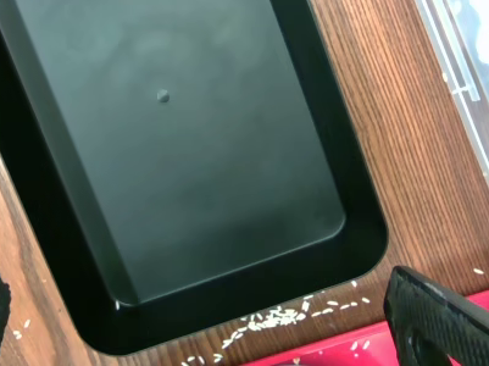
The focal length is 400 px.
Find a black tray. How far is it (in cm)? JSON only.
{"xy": [135, 32], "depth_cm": 25.2}
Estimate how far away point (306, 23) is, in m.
0.221
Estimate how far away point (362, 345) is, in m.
0.266
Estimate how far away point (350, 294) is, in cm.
26.6
